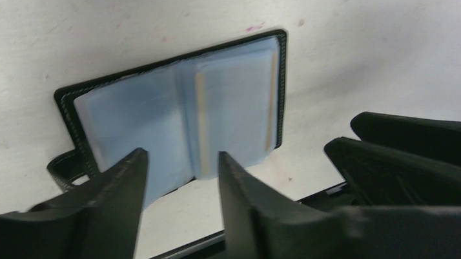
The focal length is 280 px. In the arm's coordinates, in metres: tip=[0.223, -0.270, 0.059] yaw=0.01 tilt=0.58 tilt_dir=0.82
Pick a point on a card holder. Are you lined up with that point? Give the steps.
Card holder: pixel (177, 114)
Where the gripper would land: (156, 121)
Offset right in the picture ≈ 0.015 m
Offset up in the picture ≈ 0.003 m
Picture right, in the arm's axes = (cos(yaw), sin(yaw)) = (cos(0.01), sin(0.01)) = (1.000, 0.010)
Picture up, in the arm's axes = (-sin(yaw), cos(yaw)) = (-0.010, 1.000)
Move = offset right × picture right + offset up × picture up = 0.015 × (1.000, 0.010) + 0.003 × (-0.010, 1.000) = (0.015, 0.003) m
Goal = tip + move = (0.223, -0.270) + (0.015, 0.003) = (0.238, -0.267) m
Distance to move = √(0.015² + 0.003²) = 0.015 m
Lined up (within 0.02 m)? 0.015 < 0.02, so yes
